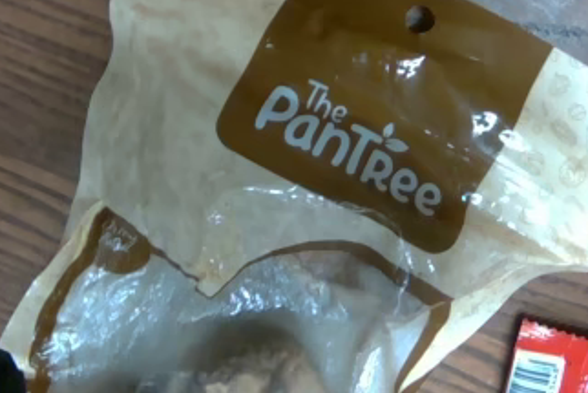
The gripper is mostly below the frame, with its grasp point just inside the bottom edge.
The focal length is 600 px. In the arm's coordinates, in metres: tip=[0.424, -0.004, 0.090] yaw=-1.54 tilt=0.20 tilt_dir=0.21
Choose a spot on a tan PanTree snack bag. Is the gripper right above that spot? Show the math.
Tan PanTree snack bag: at (362, 161)
Spot straight below the gripper: (330, 237)
Offset right in the picture ≈ 0.009 m
Offset up in the picture ≈ 0.022 m
Picture right, in the arm's axes = (cos(yaw), sin(yaw)) = (cos(-1.54), sin(-1.54)) = (0.031, -1.000)
Picture up, in the arm's axes = (-sin(yaw), cos(yaw)) = (1.000, 0.031)
Move = offset right × picture right + offset up × picture up = 0.009 × (0.031, -1.000) + 0.022 × (1.000, 0.031) = (0.022, -0.008) m
New position = tip + move = (0.424, -0.004) + (0.022, -0.008) = (0.446, -0.012) m
Distance to move = √(0.022² + (-0.008)²) = 0.023 m
Lined up (within 0.02 m)? 0.023 ≥ 0.02, so no
